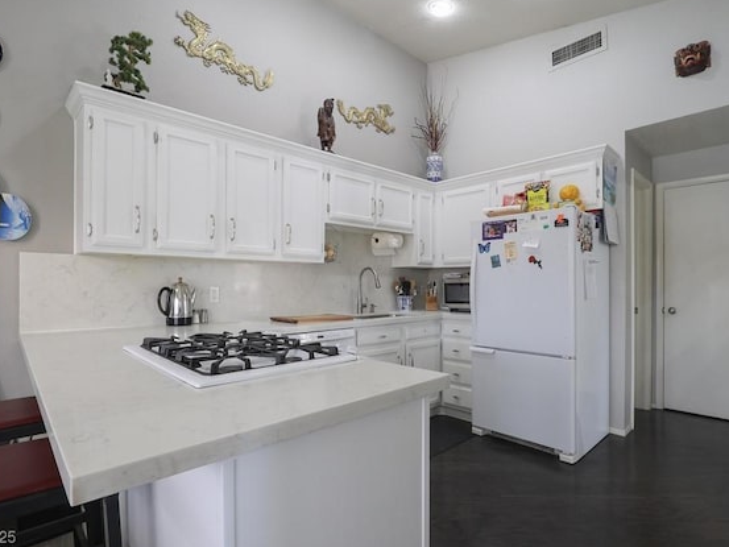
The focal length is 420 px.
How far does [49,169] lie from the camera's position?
7.38ft

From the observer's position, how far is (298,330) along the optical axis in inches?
102

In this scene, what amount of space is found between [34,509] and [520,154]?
407 cm

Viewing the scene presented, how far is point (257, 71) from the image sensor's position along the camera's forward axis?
3189mm

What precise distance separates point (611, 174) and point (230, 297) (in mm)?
3041

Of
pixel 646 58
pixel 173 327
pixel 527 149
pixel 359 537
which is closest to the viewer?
pixel 359 537

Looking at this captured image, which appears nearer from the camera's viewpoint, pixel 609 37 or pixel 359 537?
pixel 359 537

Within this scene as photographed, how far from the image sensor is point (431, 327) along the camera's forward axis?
143 inches

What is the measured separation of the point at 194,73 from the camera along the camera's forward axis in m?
2.85

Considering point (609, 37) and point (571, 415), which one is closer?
point (571, 415)

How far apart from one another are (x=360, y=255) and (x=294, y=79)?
1594 mm

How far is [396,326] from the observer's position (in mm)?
3314

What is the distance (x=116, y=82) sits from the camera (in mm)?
2295

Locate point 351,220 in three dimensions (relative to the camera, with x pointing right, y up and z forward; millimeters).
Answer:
(-108, 428, 3377)

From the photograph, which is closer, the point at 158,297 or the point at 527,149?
the point at 158,297

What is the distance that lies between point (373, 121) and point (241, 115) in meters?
1.43

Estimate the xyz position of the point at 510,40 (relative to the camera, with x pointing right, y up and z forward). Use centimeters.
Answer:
(141, 225, 401)

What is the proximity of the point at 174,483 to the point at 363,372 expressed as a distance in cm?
52

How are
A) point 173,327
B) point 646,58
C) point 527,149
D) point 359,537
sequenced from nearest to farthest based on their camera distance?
point 359,537
point 173,327
point 646,58
point 527,149

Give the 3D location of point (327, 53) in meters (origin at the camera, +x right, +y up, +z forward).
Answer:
(-0.33, 1.95, 3.67)

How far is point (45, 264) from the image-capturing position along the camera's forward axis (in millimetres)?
2212

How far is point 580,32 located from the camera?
359cm

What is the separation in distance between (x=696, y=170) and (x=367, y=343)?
341cm
